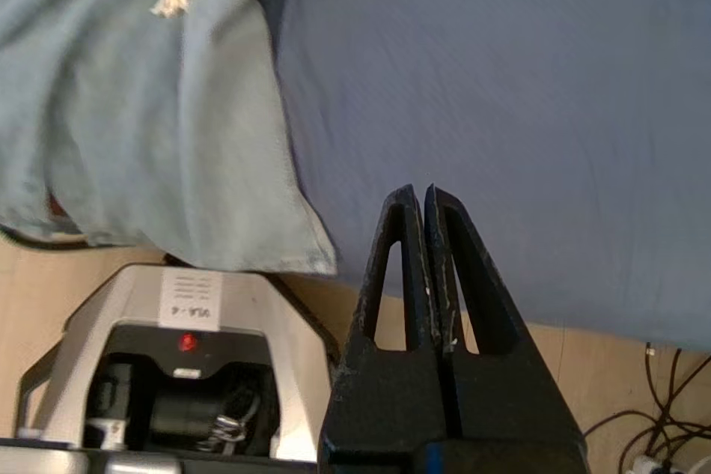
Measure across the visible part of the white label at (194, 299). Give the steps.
Physical size ≈ 11.2 cm
Edge pixels: (160, 297), (218, 301)
Size in the image = √((218 − 160)² + (301 − 297)²) = 58 px
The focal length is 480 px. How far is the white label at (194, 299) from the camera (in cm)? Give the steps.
Distance from the camera = focal length × physical size / size in the image = 480 × 11.2 / 58 = 92.7 cm
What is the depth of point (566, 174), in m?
0.417
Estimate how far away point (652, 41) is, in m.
0.410
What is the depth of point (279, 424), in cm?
77.1
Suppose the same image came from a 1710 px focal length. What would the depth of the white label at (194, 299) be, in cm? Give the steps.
Distance from the camera = focal length × physical size / size in the image = 1710 × 11.2 / 58 = 330.2 cm
